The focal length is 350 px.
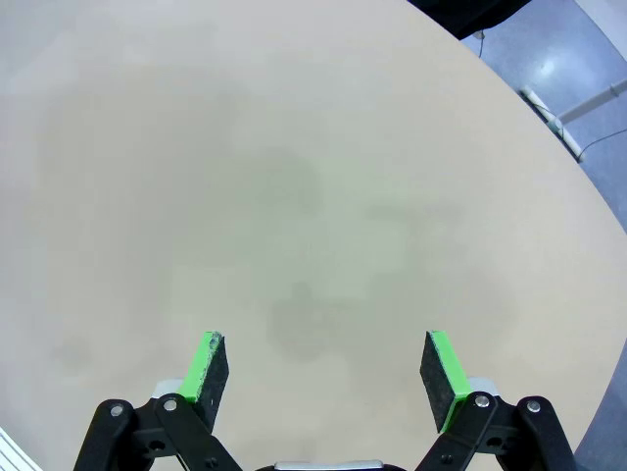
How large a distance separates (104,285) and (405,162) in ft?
0.859

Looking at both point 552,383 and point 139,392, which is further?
point 552,383

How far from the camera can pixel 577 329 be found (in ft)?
1.000

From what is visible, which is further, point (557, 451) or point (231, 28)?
point (231, 28)

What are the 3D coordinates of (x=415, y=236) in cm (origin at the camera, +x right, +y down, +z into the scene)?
(8.2, -0.4, 28.2)

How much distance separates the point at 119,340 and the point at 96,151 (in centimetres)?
15.1

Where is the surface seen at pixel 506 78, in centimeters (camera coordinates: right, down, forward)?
(94.7, -80.6, 143.8)

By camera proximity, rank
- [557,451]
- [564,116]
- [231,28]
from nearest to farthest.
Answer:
[557,451] < [231,28] < [564,116]

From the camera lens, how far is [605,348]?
12.27 inches

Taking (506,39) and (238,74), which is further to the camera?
(506,39)

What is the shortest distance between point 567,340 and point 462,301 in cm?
15.5

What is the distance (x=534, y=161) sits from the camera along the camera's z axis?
318 mm

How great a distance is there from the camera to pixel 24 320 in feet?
0.716

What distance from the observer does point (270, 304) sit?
25.6 centimetres

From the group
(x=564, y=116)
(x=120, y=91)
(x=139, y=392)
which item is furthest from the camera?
(x=564, y=116)

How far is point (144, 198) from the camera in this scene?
249 millimetres

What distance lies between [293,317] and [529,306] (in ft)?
0.741

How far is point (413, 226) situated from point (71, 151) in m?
0.295

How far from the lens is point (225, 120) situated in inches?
10.49

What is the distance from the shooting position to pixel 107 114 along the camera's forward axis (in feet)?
0.820

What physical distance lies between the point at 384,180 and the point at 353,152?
0.034m

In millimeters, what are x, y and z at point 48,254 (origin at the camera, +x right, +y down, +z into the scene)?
(-215, 10, 229)

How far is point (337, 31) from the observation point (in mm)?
295
